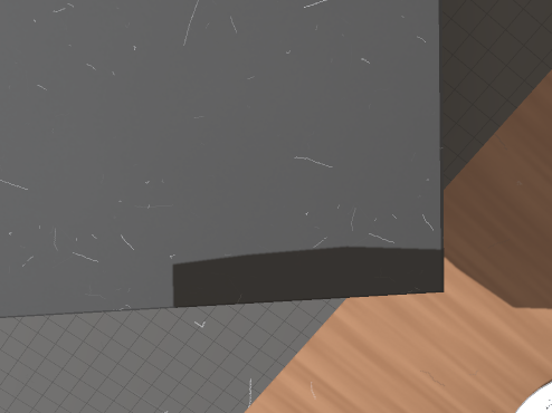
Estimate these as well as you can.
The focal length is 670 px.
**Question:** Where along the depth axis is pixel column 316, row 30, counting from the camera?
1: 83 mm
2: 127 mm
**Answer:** 2

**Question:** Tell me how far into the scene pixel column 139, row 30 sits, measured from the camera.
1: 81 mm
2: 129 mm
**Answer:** 2

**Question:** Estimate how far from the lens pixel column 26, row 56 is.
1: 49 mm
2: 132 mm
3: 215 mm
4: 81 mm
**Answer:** 2

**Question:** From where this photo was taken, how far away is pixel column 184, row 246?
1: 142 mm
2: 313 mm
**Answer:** 1

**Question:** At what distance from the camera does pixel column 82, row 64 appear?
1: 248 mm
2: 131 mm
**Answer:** 2

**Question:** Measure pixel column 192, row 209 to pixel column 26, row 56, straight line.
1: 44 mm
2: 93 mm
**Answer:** 1

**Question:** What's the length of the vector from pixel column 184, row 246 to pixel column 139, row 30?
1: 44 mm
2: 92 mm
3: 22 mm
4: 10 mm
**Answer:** 1

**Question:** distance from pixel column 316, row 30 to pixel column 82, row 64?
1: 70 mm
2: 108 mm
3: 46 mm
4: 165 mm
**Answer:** 3

